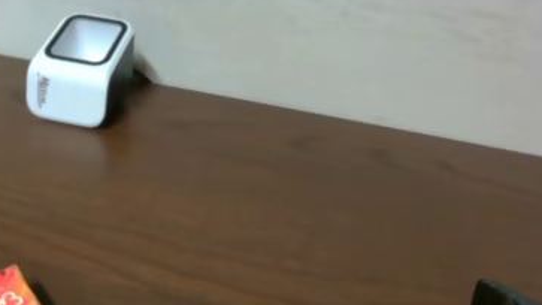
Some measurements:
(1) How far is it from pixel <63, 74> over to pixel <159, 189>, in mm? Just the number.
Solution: 163
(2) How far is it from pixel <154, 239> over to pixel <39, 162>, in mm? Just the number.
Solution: 149
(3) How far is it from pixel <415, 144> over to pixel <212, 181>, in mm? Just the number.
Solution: 270
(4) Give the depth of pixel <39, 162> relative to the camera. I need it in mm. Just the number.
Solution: 421
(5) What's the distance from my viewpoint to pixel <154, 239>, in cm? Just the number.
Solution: 36.0
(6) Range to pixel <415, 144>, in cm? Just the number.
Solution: 59.2
